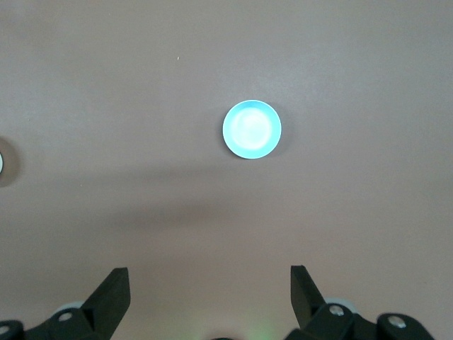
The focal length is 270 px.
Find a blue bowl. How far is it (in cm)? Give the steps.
Location: (252, 125)
Edges: (251, 100), (251, 158)
Size in pixels = 158 - 100 = 58 px
Actual size ≈ 12.2 cm
Depth = focal length × actual size / size in pixels = 270 × 12.2 / 58 = 56.8 cm
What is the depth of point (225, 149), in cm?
61.3
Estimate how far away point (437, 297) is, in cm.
66.0
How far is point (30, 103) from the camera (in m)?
0.60
